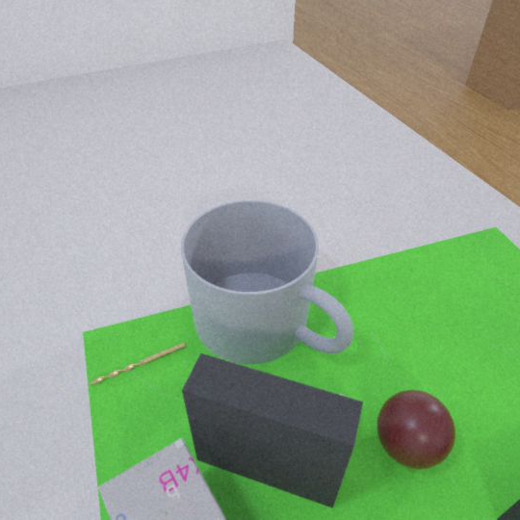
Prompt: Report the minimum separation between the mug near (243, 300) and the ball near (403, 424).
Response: 38 mm

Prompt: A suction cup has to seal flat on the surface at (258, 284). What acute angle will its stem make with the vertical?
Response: 0°

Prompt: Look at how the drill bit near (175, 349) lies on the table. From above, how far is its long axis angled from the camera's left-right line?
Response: 27°

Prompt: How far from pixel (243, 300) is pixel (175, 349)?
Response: 82 mm

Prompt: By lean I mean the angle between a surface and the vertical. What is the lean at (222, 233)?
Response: 1°

